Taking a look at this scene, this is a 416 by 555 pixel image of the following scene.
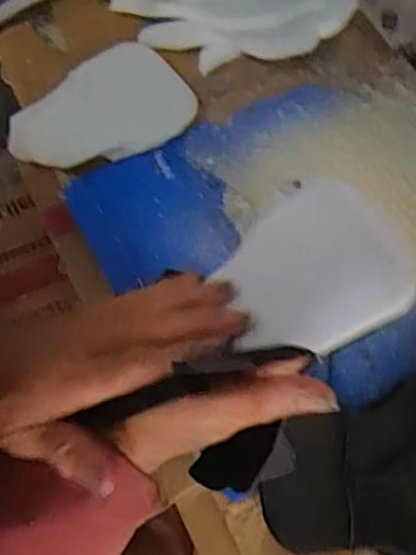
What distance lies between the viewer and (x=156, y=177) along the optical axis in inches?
23.24

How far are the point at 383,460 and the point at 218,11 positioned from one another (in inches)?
16.47

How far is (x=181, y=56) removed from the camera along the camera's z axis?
63.2 centimetres

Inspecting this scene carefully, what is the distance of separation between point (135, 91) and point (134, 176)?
0.281 ft

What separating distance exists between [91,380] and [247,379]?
0.278 ft

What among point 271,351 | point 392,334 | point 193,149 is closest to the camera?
point 271,351

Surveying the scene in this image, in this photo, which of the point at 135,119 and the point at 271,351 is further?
the point at 135,119

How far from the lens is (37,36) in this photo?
0.647 metres

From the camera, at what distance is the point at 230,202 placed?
58.7 cm

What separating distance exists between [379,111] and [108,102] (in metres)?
0.253

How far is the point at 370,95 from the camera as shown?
63.8 centimetres

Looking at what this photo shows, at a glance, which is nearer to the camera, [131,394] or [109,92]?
[131,394]

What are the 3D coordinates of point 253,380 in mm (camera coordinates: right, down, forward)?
(21, 48, 311)

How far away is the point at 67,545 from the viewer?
344mm

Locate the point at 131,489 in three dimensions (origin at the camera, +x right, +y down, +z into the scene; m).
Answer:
(-0.041, 0.112, 0.351)

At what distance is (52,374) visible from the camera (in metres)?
0.350

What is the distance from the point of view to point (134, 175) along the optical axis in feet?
1.933

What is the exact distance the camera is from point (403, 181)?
0.593m

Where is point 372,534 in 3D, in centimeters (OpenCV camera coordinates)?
(11.7, 18.3, 47.4)

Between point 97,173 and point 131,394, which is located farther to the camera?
point 97,173

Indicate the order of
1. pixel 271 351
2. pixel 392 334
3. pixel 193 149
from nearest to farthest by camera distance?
pixel 271 351
pixel 392 334
pixel 193 149

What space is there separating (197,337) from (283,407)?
0.206 ft

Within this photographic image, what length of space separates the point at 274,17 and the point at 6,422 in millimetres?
427
